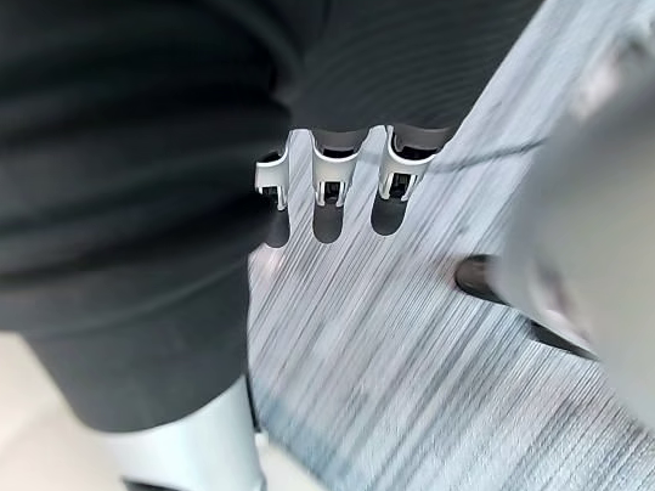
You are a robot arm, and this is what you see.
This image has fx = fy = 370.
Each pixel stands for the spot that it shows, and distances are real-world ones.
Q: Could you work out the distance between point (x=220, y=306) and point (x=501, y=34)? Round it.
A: Around 0.08 meters
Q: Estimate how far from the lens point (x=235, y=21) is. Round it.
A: Around 0.05 meters
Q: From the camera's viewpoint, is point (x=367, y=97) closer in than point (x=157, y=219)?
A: No
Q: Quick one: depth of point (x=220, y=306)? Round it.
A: Around 0.07 meters
